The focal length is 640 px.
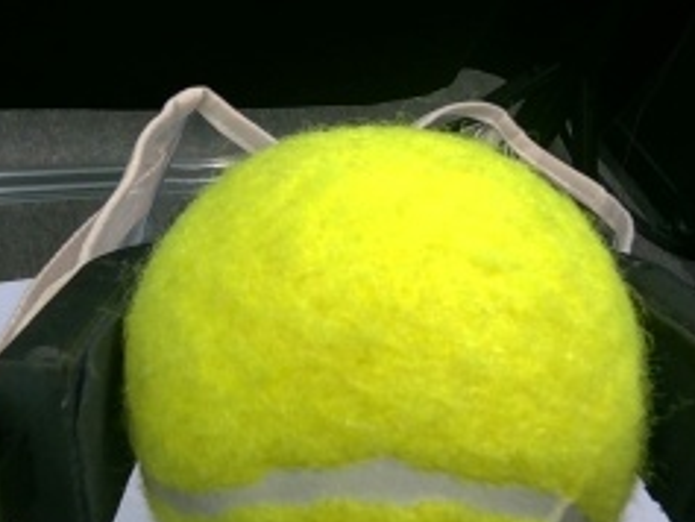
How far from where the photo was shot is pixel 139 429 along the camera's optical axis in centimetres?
7.2

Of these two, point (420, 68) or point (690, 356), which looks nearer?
point (690, 356)

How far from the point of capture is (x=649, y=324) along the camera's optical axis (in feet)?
0.273

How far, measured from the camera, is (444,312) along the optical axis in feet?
0.204

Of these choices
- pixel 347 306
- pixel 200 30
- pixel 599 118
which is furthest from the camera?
pixel 599 118

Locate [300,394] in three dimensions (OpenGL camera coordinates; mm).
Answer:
(-5, -13, -62)

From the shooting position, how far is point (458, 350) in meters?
0.061

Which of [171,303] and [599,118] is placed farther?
[599,118]

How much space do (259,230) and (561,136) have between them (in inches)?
61.99

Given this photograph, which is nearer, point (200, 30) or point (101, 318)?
point (101, 318)

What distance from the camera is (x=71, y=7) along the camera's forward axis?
1059 millimetres

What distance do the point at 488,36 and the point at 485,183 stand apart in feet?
5.040

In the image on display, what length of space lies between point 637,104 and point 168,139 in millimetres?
1380

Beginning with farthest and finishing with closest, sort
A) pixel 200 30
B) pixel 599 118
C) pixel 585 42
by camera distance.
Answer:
pixel 599 118, pixel 585 42, pixel 200 30

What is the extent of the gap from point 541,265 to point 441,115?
10.46 inches

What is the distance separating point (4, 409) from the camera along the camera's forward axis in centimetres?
6.6

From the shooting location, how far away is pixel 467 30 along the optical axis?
4.624ft

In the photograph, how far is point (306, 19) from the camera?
4.068 feet

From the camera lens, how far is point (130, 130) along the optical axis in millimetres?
1363

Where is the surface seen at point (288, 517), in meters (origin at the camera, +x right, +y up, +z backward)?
(-0.006, -0.025, -0.063)

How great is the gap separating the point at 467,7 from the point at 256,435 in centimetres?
142.8

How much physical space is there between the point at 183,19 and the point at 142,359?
1205 mm

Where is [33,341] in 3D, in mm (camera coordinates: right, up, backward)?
(-35, -9, -70)
